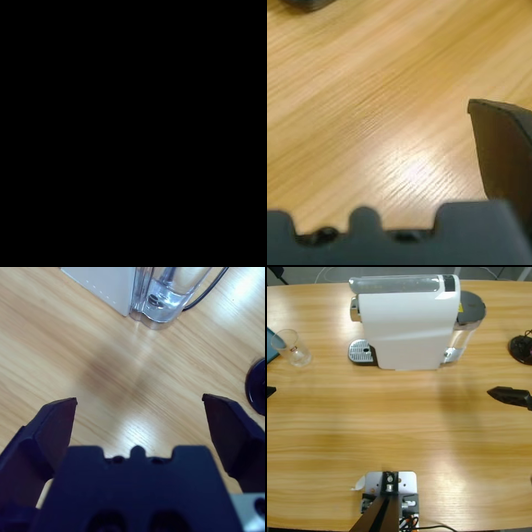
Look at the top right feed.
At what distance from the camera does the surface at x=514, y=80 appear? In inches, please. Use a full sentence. The distance from the camera to the surface at x=514, y=80 is 14.8 inches.
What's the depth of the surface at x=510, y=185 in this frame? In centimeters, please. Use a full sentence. Measured from the camera, the surface at x=510, y=185 is 10.1 centimeters away.
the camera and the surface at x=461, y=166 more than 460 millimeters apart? No.
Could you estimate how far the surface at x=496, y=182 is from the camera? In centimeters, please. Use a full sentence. The surface at x=496, y=182 appears at a camera distance of 11.1 centimeters.
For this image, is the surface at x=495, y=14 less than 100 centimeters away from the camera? Yes.
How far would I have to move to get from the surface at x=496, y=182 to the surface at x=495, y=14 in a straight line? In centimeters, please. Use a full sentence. The distance from the surface at x=496, y=182 to the surface at x=495, y=14 is 33.4 centimeters.
